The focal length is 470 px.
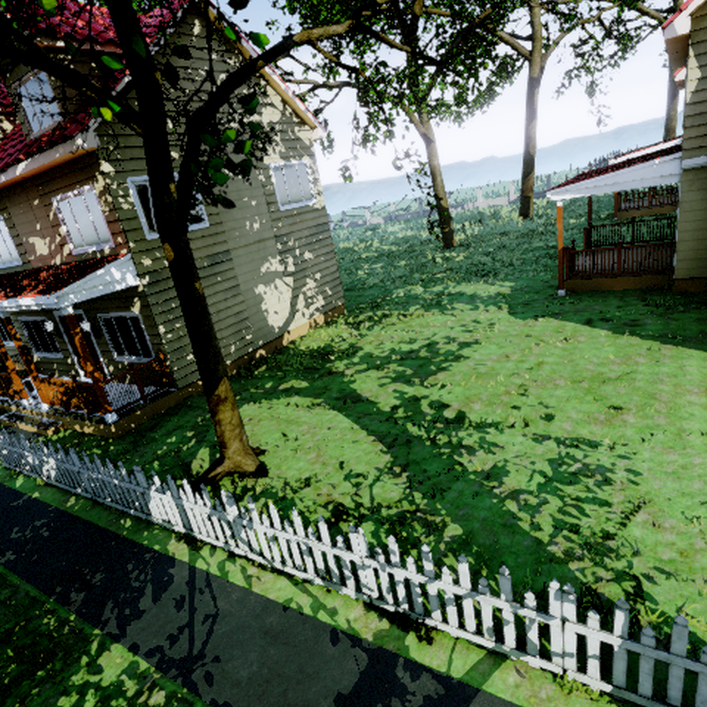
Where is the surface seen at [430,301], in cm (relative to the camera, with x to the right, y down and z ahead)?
(285, -189, 1753)

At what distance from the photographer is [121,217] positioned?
10899 millimetres

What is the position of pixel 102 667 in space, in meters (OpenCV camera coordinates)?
(-2.82, 3.54, 5.07)

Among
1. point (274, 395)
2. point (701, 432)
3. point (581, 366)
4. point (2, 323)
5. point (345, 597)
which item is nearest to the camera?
point (345, 597)

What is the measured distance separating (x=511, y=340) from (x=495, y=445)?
5118 mm

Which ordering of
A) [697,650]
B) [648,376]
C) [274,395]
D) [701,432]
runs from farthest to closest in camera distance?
[274,395] > [648,376] > [701,432] > [697,650]

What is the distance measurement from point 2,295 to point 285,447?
8.20 metres

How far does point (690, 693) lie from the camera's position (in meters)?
3.78

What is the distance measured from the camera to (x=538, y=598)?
485 centimetres

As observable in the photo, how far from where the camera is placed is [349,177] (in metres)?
10.2

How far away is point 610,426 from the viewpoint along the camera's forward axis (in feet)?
24.8

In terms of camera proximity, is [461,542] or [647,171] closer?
[461,542]

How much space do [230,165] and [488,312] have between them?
11597 mm

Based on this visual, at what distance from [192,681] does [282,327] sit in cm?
1158

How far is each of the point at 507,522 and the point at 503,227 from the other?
93.1 feet

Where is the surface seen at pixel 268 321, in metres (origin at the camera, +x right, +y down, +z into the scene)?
(-2.67, -0.97, 14.94)

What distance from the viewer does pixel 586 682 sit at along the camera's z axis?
3937mm

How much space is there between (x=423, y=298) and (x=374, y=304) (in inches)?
74.7

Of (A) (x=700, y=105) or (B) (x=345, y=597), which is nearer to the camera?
(B) (x=345, y=597)

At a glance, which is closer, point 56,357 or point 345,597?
point 345,597

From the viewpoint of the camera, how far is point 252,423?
10.2m

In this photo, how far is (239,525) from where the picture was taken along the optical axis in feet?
19.9

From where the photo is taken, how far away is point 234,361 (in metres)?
13.8
